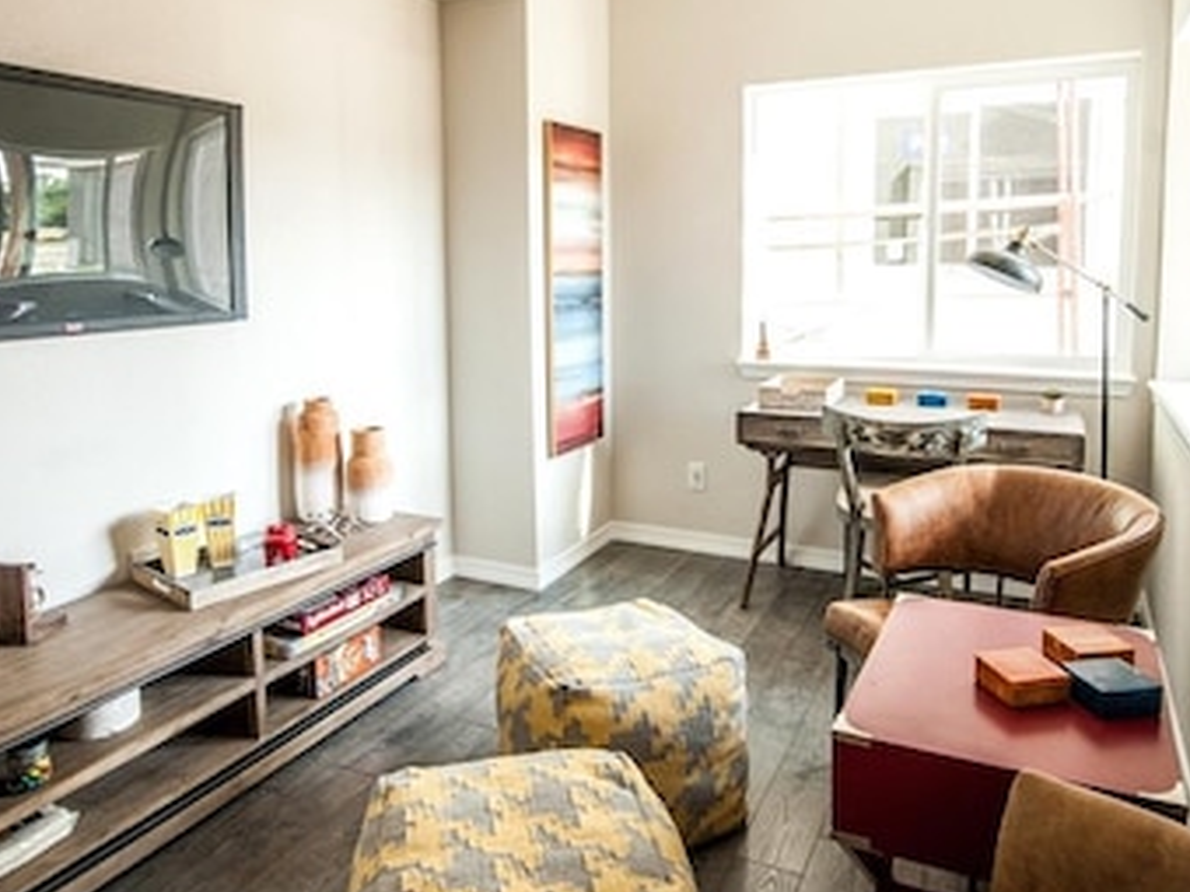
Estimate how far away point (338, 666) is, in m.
2.74
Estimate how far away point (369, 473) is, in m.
3.16
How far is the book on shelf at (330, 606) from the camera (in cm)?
272.9
